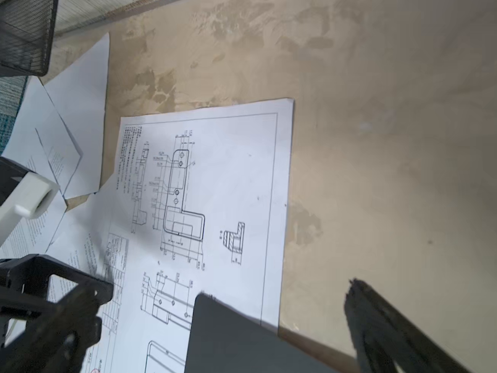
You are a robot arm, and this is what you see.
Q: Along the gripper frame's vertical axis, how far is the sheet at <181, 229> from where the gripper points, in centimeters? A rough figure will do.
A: 7 down
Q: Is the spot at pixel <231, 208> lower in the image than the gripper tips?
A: no
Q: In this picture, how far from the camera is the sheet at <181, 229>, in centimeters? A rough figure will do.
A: 23
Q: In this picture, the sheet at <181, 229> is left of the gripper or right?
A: left
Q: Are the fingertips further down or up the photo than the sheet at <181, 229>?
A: down
